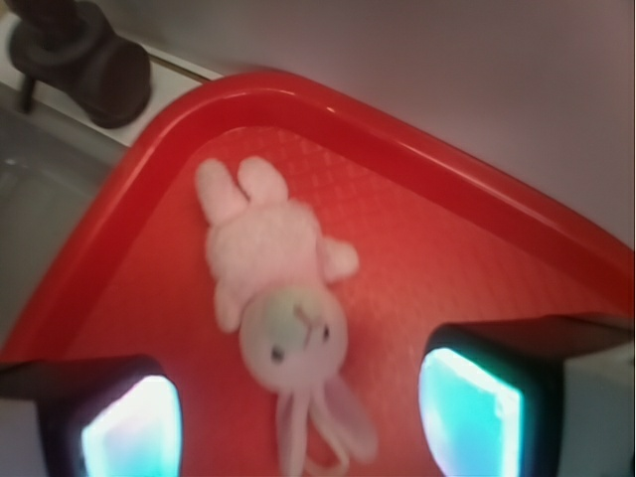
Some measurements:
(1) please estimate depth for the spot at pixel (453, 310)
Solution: I'd estimate 12.8 centimeters.
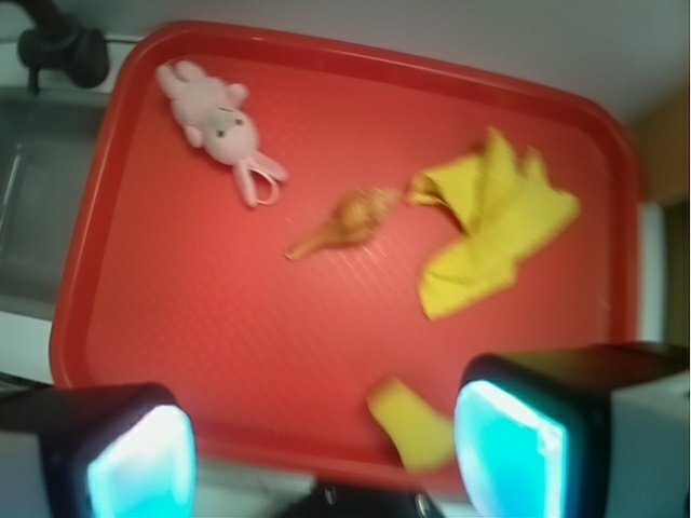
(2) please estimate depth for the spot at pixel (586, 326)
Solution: I'd estimate 25.2 centimeters.
